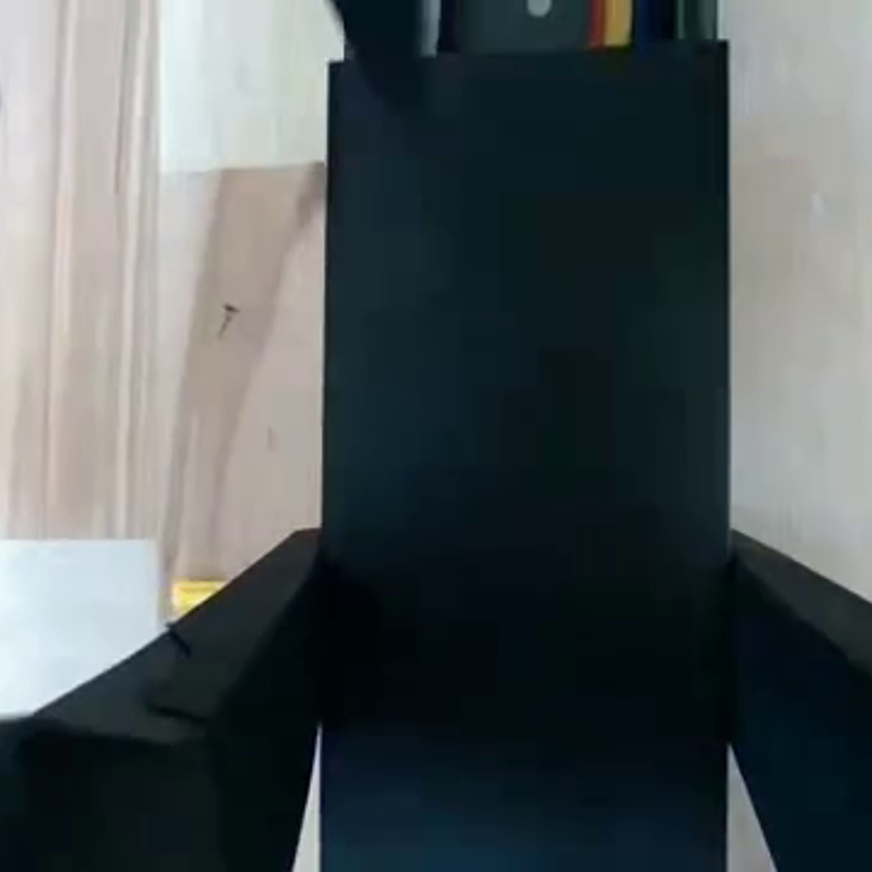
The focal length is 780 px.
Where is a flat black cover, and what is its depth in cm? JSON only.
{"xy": [529, 437], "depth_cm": 9.0}
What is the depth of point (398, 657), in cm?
8.8
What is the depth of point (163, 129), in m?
0.16
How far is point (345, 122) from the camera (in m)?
0.10
